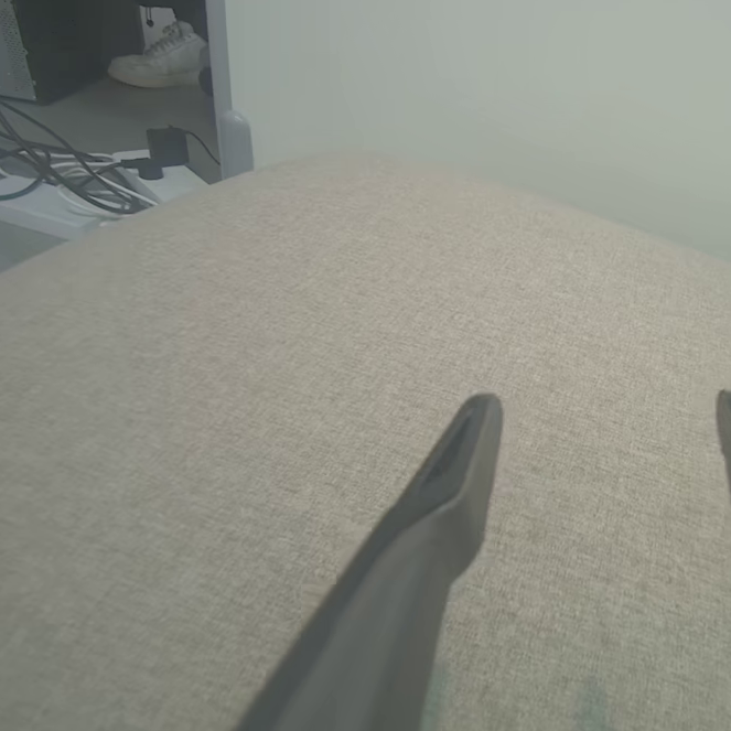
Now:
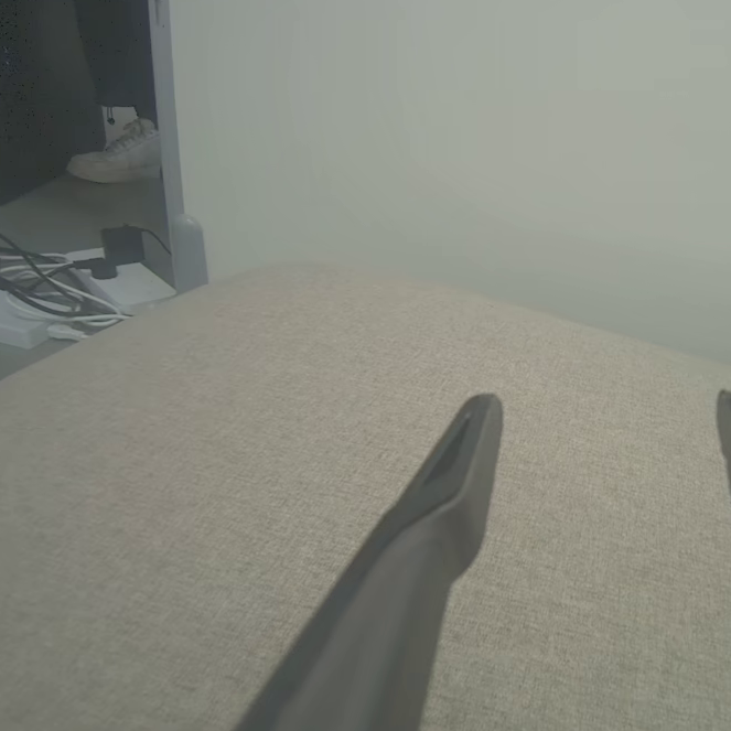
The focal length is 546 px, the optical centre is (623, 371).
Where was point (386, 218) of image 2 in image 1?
[433, 121]
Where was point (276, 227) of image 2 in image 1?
[323, 127]
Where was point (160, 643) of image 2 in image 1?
[261, 450]
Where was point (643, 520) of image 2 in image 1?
[701, 395]
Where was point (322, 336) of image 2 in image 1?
[387, 213]
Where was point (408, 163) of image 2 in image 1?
[458, 63]
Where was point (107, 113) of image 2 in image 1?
[145, 13]
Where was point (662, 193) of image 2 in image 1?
[716, 105]
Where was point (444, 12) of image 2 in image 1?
out of view
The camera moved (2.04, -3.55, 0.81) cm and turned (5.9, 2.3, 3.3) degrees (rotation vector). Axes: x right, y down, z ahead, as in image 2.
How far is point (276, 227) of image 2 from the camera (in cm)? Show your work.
In image 1: (323, 127)
Lens distortion: too large to triangulate
Estimated depth: about 71.8 cm
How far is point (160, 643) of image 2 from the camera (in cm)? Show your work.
In image 1: (261, 450)
Lens distortion: too large to triangulate
Estimated depth: about 17.3 cm
